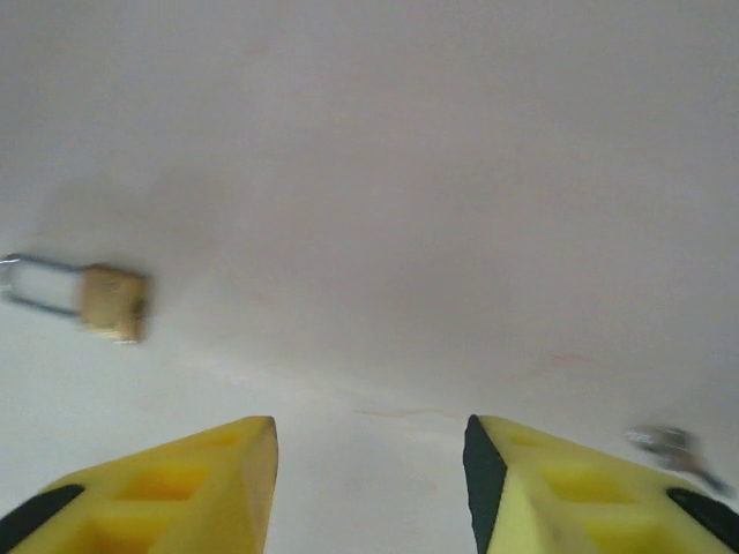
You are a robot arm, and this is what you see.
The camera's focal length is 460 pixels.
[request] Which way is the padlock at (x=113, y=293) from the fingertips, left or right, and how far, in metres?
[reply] left: 0.107 metres
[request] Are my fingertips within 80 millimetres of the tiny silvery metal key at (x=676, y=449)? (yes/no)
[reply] no
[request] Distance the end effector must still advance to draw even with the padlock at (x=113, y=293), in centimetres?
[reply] 9.3 centimetres
